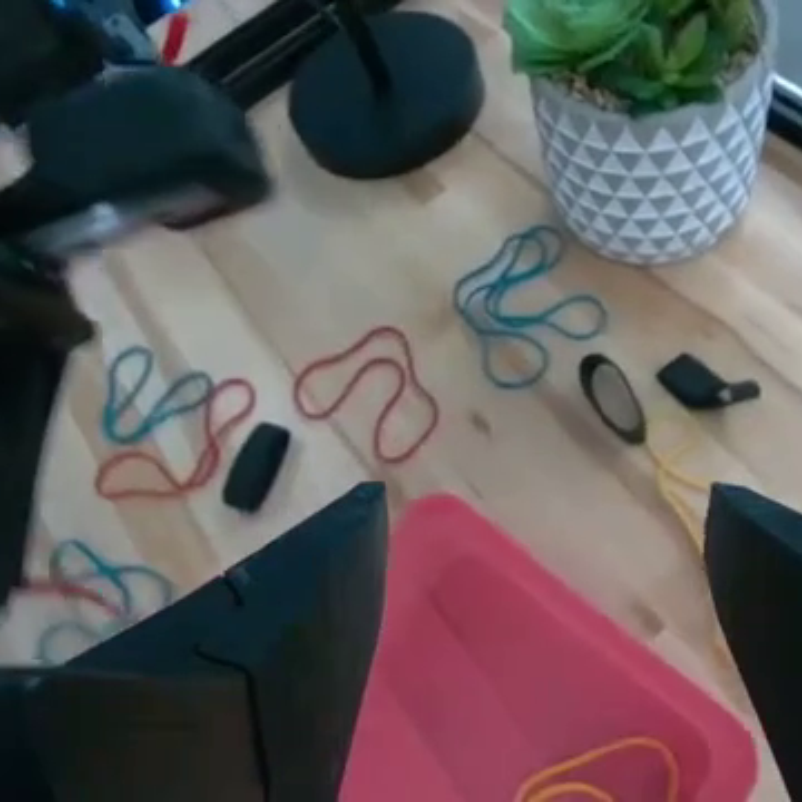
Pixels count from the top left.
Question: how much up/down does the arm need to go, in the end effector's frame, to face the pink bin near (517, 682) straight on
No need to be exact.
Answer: Down by 209 mm.

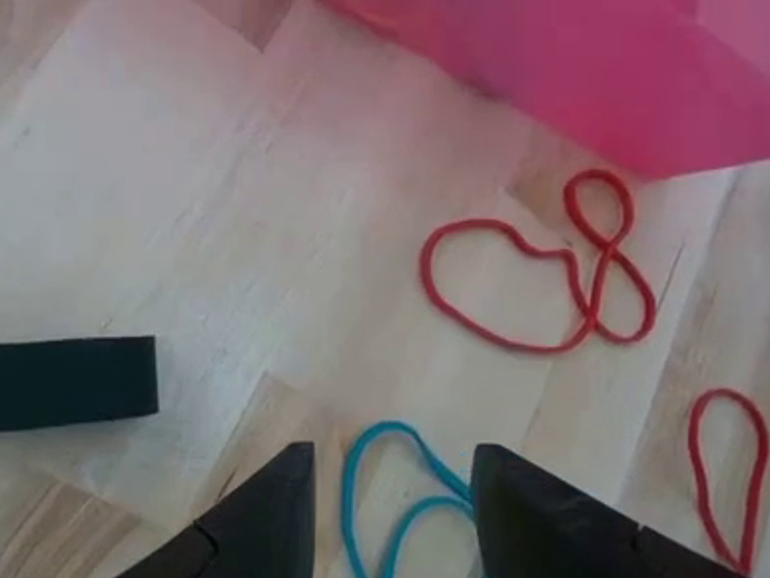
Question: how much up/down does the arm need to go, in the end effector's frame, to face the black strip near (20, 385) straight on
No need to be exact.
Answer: Up by 3 mm.

